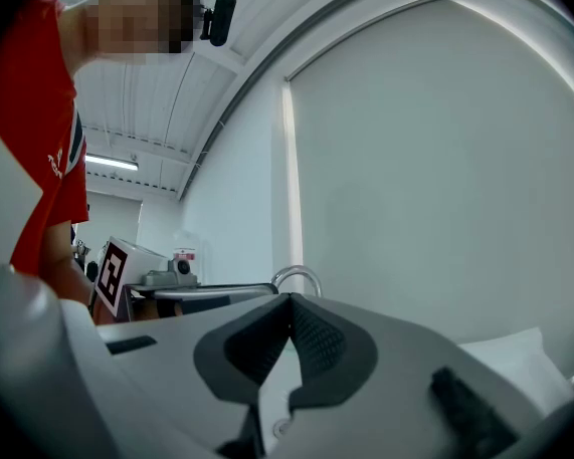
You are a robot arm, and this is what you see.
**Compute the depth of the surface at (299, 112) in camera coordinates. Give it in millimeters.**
832 millimeters

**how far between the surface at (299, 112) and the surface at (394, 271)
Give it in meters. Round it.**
1.03 meters

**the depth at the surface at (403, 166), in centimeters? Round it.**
41 centimeters

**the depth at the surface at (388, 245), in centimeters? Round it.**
44 centimeters

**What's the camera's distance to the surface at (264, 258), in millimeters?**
640 millimeters

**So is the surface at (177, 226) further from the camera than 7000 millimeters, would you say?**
no

